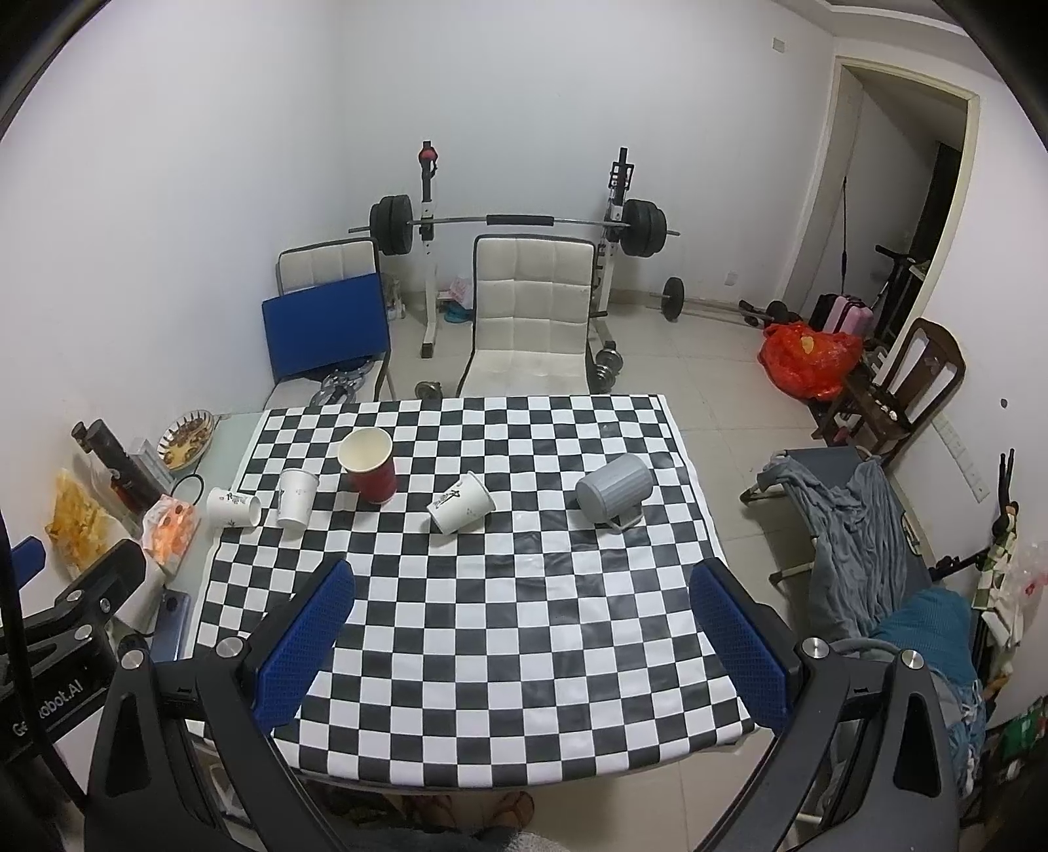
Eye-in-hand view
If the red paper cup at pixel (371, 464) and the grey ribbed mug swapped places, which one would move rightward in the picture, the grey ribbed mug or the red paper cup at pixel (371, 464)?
the red paper cup
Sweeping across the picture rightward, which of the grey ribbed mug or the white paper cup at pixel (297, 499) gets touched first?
the white paper cup
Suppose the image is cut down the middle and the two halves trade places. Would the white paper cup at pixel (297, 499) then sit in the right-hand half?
yes
